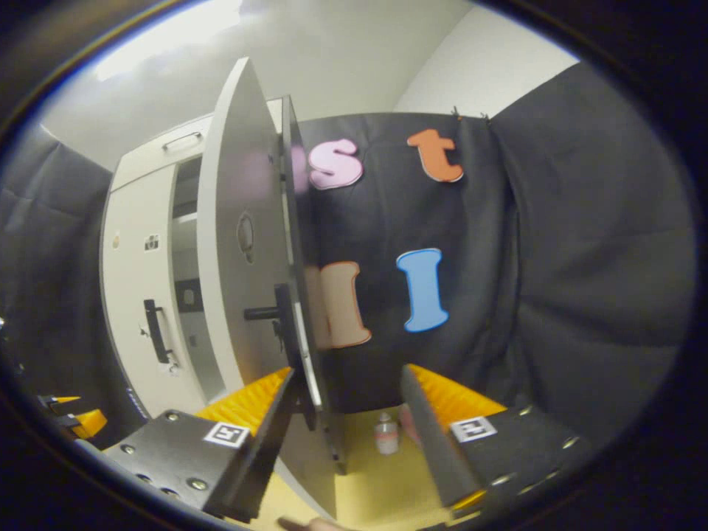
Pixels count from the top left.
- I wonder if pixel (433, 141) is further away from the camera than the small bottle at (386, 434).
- yes
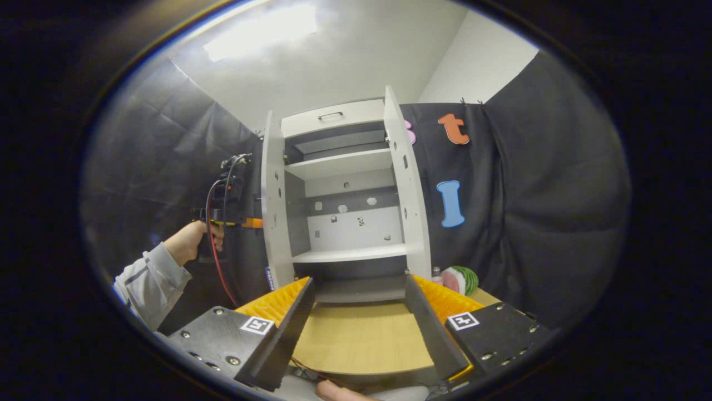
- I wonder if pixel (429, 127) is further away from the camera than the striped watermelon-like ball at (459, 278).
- yes
